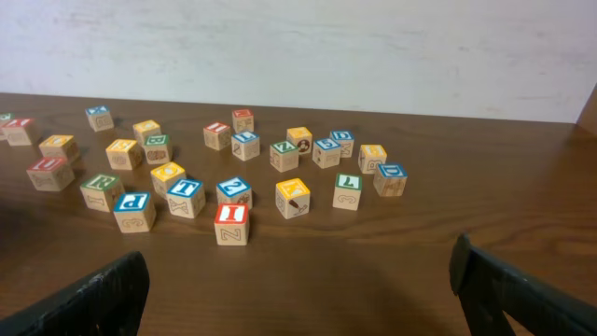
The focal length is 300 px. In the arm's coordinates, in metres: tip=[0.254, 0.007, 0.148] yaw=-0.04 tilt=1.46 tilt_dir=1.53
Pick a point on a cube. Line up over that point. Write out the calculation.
Cube: at (293, 194)
Going straight down, the gripper lands: below the picture
Offset right in the picture ≈ 0.000 m
Offset up in the picture ≈ 0.202 m
Picture right, in the arm's axes = (cos(yaw), sin(yaw)) = (cos(-0.04), sin(-0.04)) = (0.999, -0.040)
Picture up, in the arm's axes = (-sin(yaw), cos(yaw)) = (0.040, 0.999)
Move = offset right * picture right + offset up * picture up = 0.000 * (0.999, -0.040) + 0.202 * (0.040, 0.999) = (0.008, 0.202) m
Target = tip + move = (0.254, 0.007) + (0.008, 0.202) = (0.262, 0.209) m
Length of the move = sqrt(0.008^2 + 0.202^2) = 0.202 m
Lined up already (within 0.02 m)? 0.202 >= 0.02, so no
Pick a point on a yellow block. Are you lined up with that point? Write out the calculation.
Yellow block: at (171, 169)
Going straight down, the gripper lands: below the picture
Offset right in the picture ≈ -0.146 m
Offset up in the picture ≈ 0.240 m
Picture right, in the arm's axes = (cos(yaw), sin(yaw)) = (cos(-0.04), sin(-0.04)) = (0.999, -0.040)
Picture up, in the arm's axes = (-sin(yaw), cos(yaw)) = (0.040, 0.999)
Move = offset right * picture right + offset up * picture up = -0.146 * (0.999, -0.040) + 0.240 * (0.040, 0.999) = (-0.136, 0.246) m
Target = tip + move = (0.254, 0.007) + (-0.136, 0.246) = (0.118, 0.253) m
Length of the move = sqrt((-0.136)^2 + 0.246^2) = 0.281 m
Lined up (within 0.02 m)? 0.281 >= 0.02, so no
